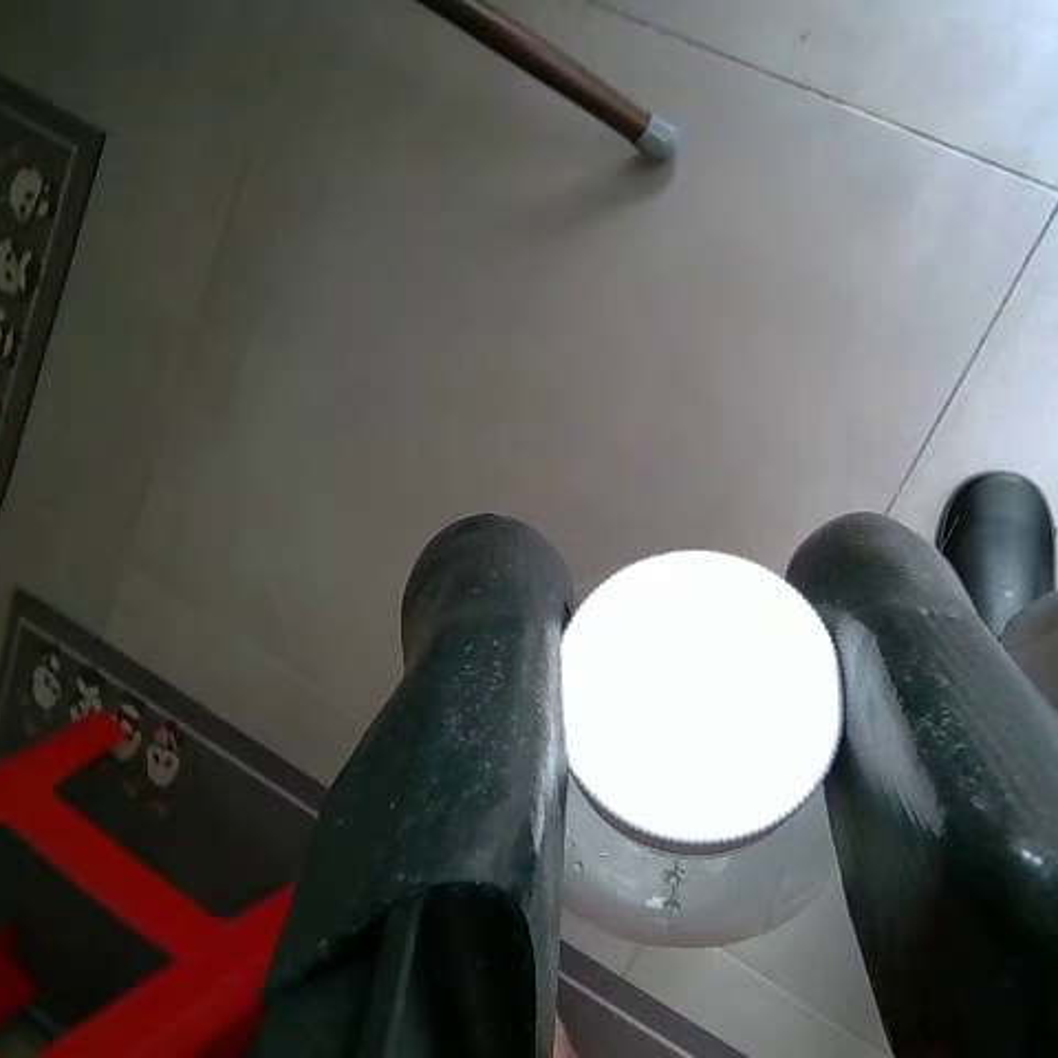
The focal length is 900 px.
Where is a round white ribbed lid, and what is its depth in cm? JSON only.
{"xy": [702, 688], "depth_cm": 7.9}
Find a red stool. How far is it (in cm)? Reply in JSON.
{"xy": [199, 1008], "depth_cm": 62.6}
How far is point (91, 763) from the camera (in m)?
0.908
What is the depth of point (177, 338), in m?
0.834
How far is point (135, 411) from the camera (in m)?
0.856
